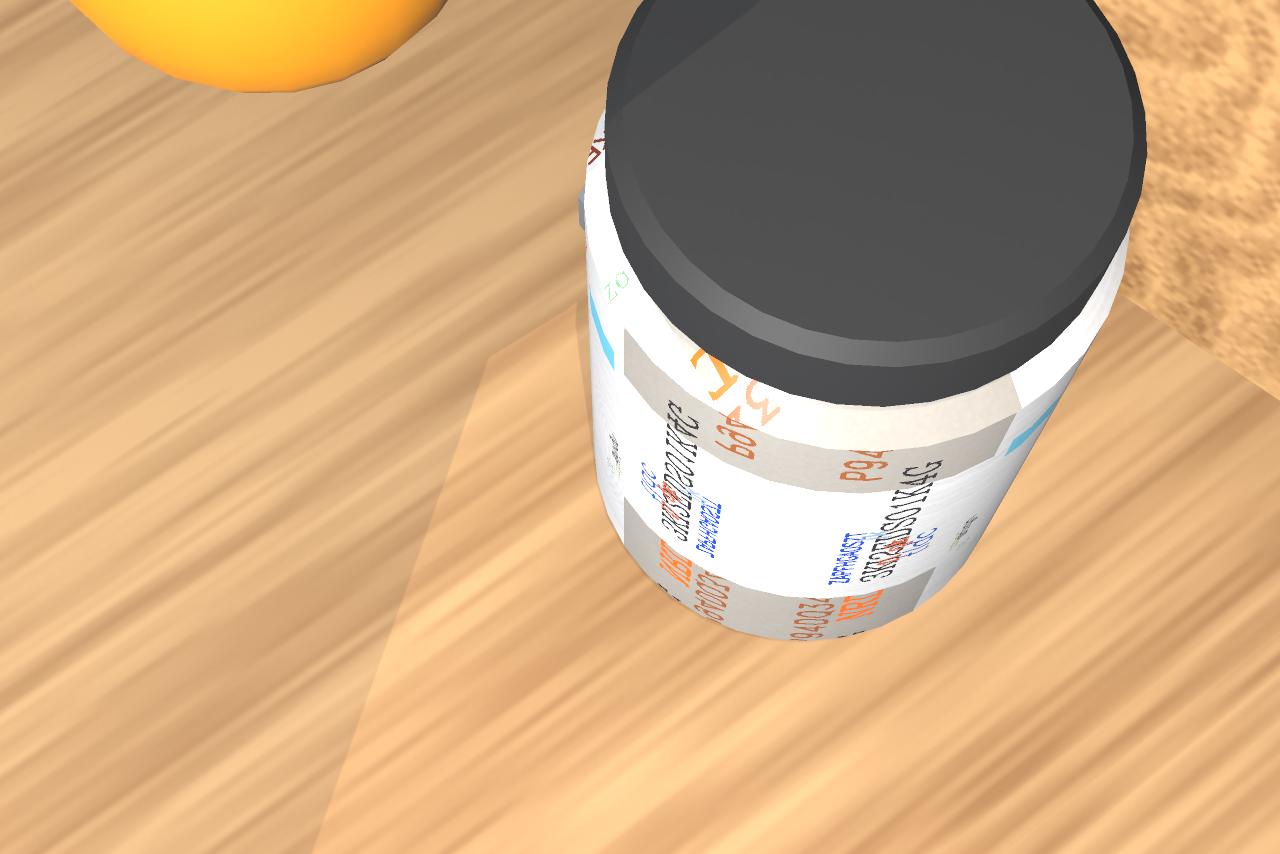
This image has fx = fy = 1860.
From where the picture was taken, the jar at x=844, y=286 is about 196 mm away.
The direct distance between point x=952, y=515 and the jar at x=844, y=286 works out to 58 mm.
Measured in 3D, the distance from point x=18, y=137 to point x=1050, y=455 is 186 mm.
